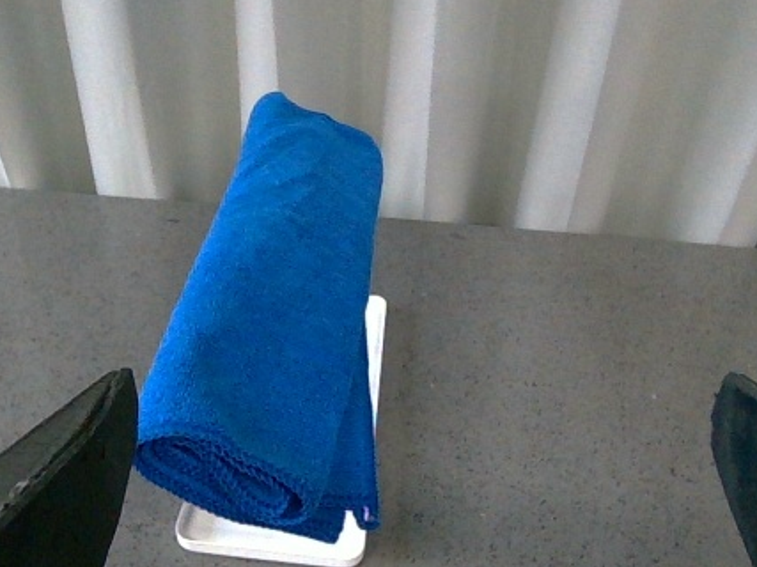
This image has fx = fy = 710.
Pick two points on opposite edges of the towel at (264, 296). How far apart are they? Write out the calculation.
True size ≈ 29.0 cm
Edges: (254, 559), (273, 92)
Size in the image = √((273 - 254)² + (559 - 92)²) = 467 px
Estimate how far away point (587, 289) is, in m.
0.629
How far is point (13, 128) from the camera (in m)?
0.713
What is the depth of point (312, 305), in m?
0.336
